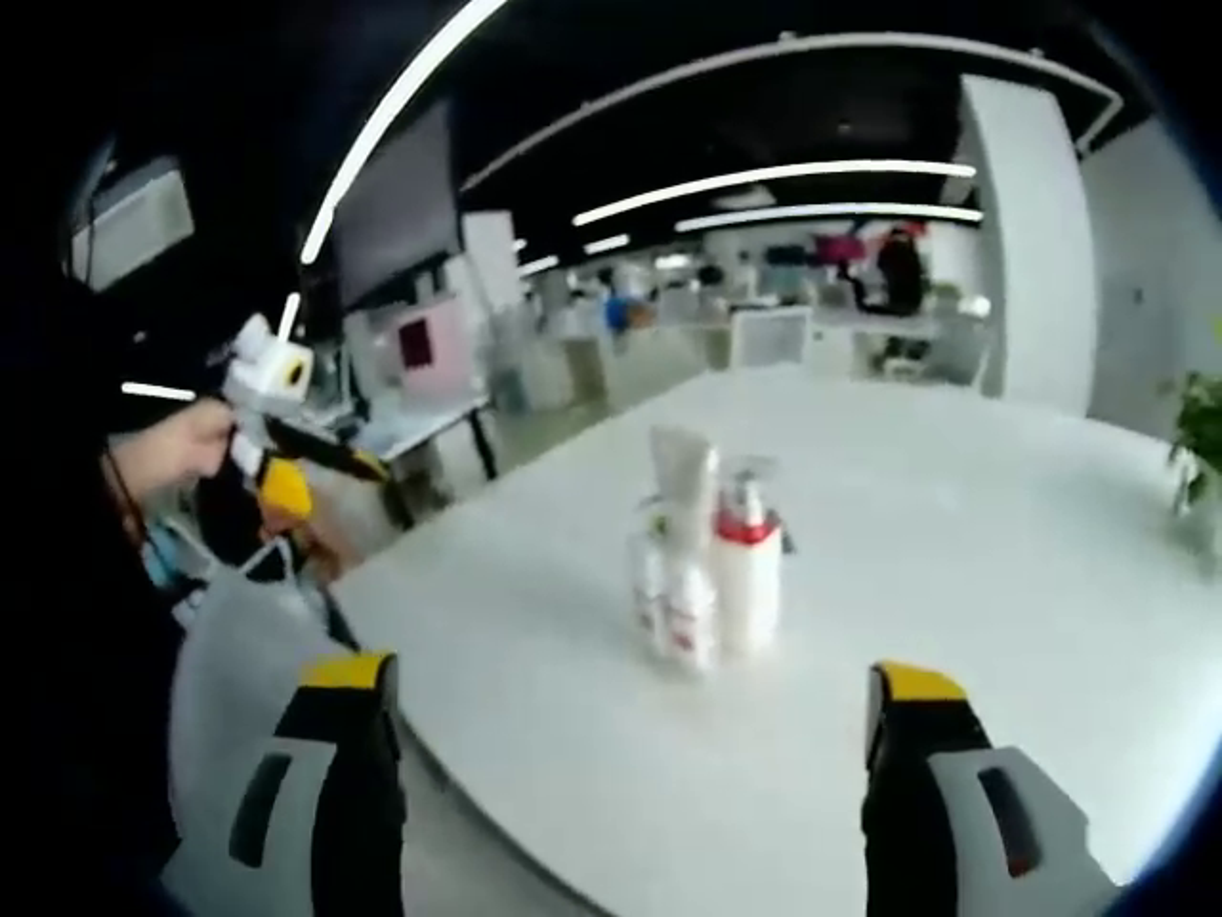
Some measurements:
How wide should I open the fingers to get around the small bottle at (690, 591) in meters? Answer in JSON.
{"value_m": 0.033}
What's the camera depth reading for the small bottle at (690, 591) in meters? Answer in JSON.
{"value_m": 0.256}
